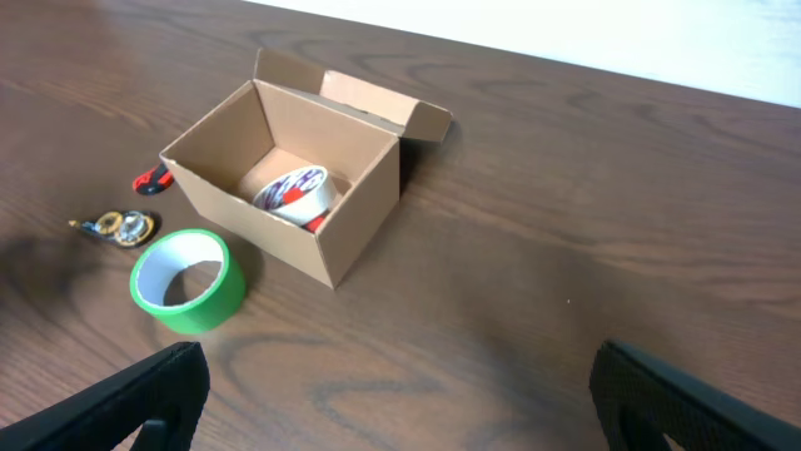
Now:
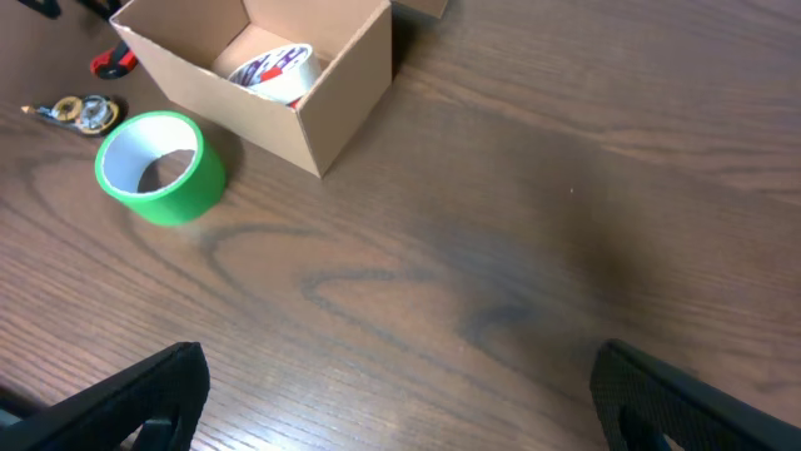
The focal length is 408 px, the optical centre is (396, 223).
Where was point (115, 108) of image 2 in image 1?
[151, 222]
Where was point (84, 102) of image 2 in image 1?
[124, 217]
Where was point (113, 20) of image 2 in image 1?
[162, 155]
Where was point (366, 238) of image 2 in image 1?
[375, 349]
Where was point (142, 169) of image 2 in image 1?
[169, 279]
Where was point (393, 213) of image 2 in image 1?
[401, 324]
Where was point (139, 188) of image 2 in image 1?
[166, 299]
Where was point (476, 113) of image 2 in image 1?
[476, 227]
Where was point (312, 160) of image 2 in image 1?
[326, 274]
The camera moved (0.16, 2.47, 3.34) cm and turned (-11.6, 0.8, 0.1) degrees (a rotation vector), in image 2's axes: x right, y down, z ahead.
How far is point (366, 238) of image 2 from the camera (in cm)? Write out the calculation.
Same point in image 1: (375, 349)
Lens distortion: small
Corrected for the turn = (375, 349) rotated by (11.6, -0.8, -0.1) degrees = (370, 263)
Disparity in y = 263 - 238 = 25 px
Pixels from centre = 263 - 223 = 40 px
Depth = (focal length × move down - pixels from centre × move ahead) / disparity = (408 × 2.47 - 40 × 3.34) / 25 = (1007.76 - 133.6) / 25 = 874.16 / 25 = 35.0 cm
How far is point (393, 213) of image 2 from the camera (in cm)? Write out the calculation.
Same point in image 1: (401, 324)
Lens distortion: small
Corrected for the turn = (401, 324) rotated by (11.6, -0.8, -0.1) degrees = (395, 239)
Disparity in y = 239 - 213 = 26 px
Pixels from centre = 239 - 223 = 16 px
Depth = (focal length × move down - pixels from centre × move ahead) / disparity = (408 × 2.47 - 16 × 3.34) / 26 = (1007.76 - 53.44) / 26 = 954.32 / 26 = 36.7 cm
